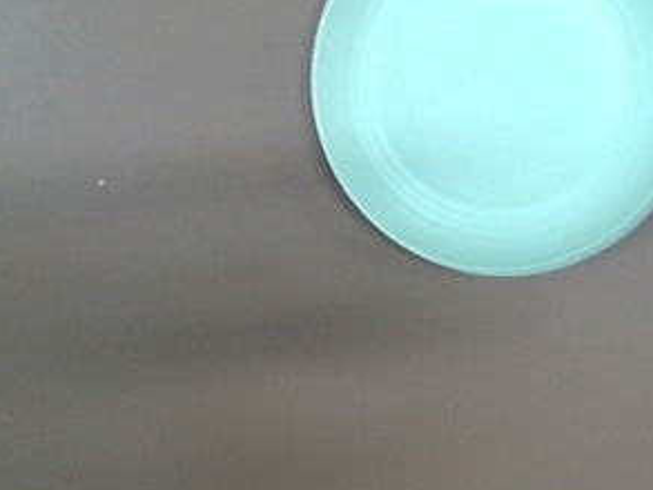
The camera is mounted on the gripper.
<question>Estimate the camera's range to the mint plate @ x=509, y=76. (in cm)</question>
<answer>51.5 centimeters</answer>
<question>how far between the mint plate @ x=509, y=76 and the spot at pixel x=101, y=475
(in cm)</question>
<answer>39.3 centimeters</answer>
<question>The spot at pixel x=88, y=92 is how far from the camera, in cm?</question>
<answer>57.1 centimeters</answer>
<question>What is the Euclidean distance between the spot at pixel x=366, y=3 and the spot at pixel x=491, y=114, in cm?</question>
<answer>10.0 centimeters</answer>
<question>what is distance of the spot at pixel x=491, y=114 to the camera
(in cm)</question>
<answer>52.1 centimeters</answer>
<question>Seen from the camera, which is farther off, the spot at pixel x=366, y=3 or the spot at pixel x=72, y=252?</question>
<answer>The spot at pixel x=72, y=252</answer>
